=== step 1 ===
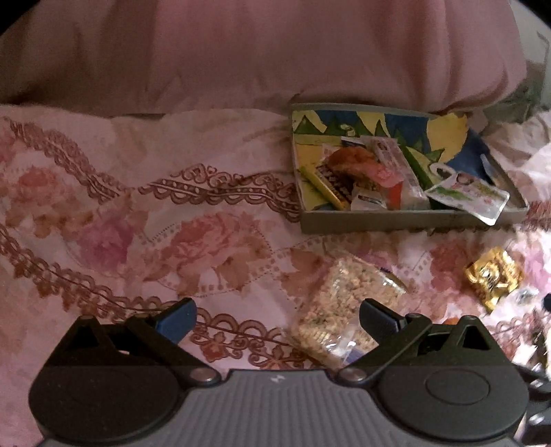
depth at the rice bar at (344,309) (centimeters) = 19.8
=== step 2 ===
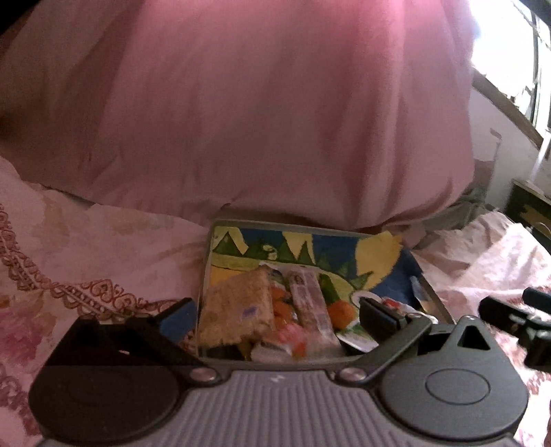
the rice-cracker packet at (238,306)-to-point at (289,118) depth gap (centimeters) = 26.0
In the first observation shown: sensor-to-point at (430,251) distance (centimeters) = 25.1
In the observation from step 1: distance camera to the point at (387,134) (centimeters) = 38.9
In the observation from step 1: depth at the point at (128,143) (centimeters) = 34.6
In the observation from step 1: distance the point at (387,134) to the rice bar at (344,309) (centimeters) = 33.4
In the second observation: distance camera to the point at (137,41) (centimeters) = 32.8
